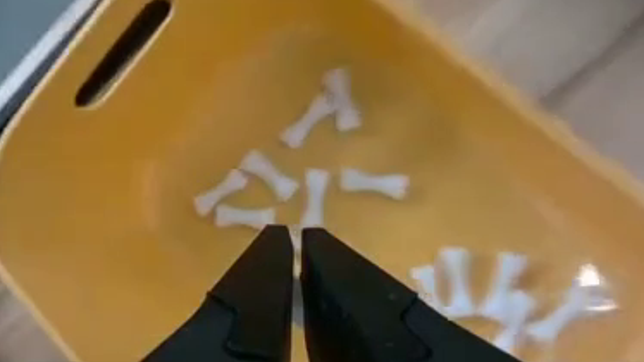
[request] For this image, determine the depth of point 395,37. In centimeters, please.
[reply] ~18.9 cm.
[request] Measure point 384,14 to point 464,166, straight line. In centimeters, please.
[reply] ~6.6 cm.
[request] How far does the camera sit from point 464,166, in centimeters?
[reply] ~21.1 cm.
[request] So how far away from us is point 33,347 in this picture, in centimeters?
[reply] ~24.3 cm.
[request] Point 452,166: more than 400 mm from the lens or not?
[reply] No.
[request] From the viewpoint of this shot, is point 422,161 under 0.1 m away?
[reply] No.
